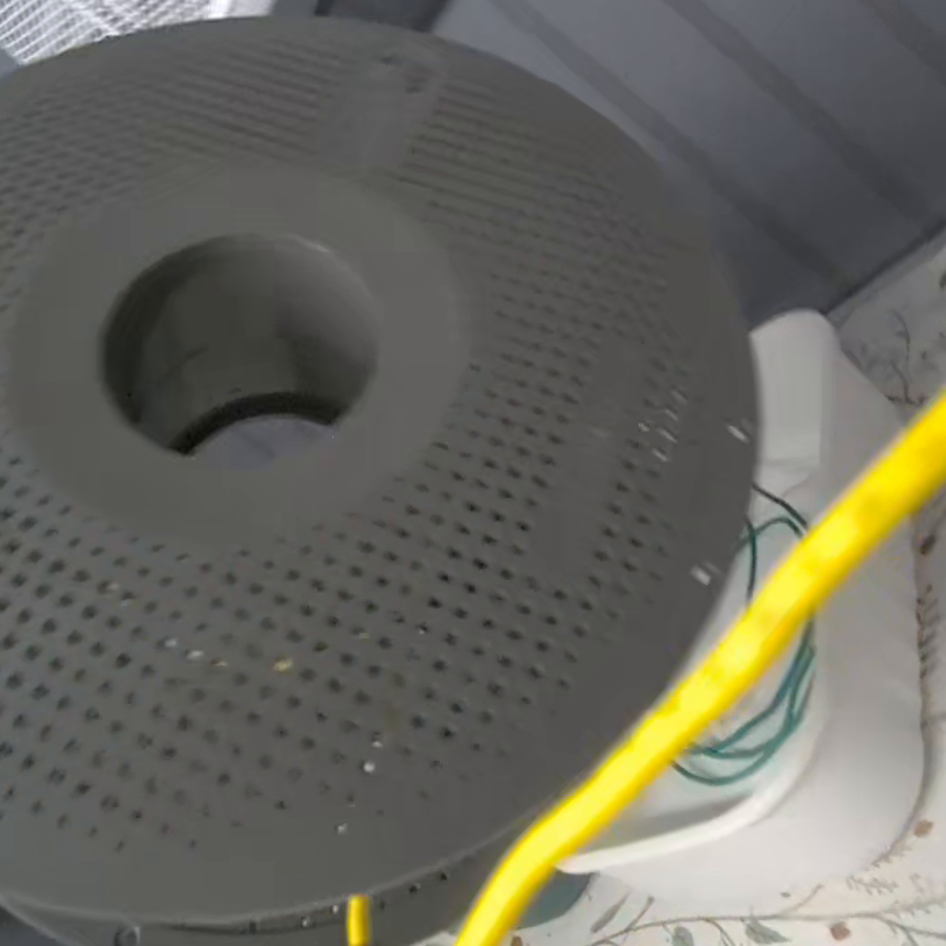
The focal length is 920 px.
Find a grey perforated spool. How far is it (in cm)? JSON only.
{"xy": [198, 697], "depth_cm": 14.6}
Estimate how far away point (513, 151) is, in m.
0.203
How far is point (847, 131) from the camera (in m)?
0.488
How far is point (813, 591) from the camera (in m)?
0.055
